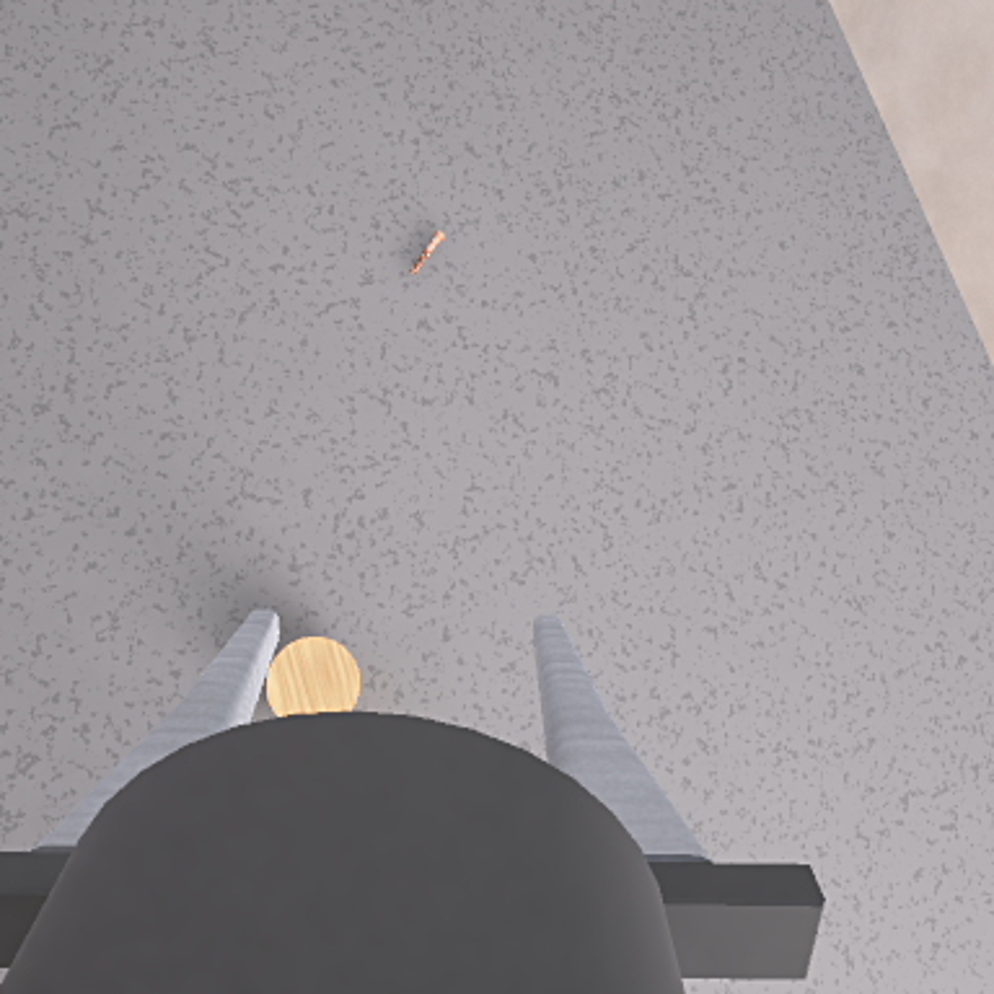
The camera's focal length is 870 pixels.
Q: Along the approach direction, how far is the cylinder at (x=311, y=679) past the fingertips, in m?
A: Approximately 0.14 m.
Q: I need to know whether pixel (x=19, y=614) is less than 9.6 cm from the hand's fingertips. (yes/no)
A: No.
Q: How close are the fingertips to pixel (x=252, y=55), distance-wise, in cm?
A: Approximately 34 cm.
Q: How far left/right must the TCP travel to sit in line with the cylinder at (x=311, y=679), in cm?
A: 5 cm left.
